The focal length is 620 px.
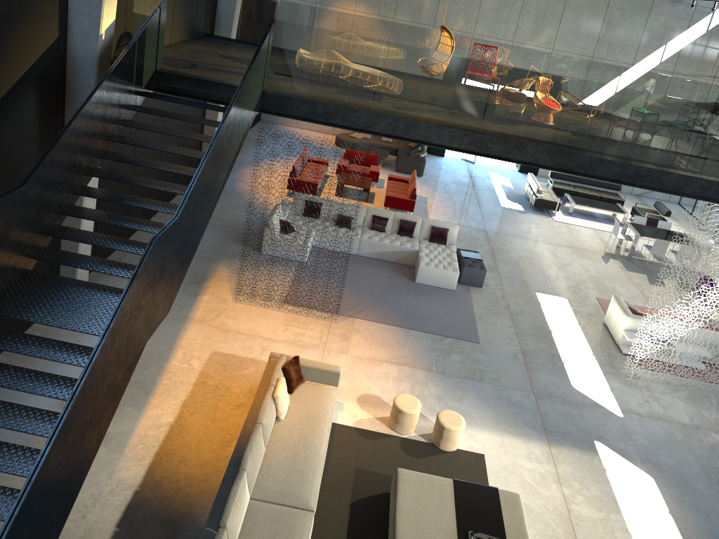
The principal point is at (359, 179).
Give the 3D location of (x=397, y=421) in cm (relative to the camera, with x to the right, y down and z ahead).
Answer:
(53, 333, 849)

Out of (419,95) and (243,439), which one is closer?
(243,439)

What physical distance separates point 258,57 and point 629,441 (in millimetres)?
7973

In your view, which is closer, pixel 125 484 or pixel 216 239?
pixel 125 484

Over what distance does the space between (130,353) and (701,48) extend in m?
21.3

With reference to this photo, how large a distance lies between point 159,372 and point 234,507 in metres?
3.21

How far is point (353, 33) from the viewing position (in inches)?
1151

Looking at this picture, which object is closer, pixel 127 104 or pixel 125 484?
pixel 125 484

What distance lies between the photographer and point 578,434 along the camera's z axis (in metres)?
9.22

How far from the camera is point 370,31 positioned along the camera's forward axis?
2890 cm

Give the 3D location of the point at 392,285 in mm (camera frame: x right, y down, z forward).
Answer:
(667, 2163, 12595)

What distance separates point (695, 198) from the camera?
9.65 m

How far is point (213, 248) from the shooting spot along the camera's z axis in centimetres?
1270

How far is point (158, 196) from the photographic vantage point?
13653 mm

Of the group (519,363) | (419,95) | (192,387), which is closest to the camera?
(192,387)

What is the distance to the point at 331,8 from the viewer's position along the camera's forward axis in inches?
851

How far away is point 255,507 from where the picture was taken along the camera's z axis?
652 cm

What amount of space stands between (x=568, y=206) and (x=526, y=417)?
1163 centimetres

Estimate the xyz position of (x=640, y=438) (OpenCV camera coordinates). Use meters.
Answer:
(4.27, 3.95, 9.38)

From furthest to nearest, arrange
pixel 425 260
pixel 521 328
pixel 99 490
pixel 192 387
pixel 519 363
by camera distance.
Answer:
1. pixel 425 260
2. pixel 521 328
3. pixel 519 363
4. pixel 192 387
5. pixel 99 490

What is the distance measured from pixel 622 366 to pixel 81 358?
9.29 metres

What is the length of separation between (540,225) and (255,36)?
1816 centimetres

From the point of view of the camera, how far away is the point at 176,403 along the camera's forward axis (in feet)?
27.2
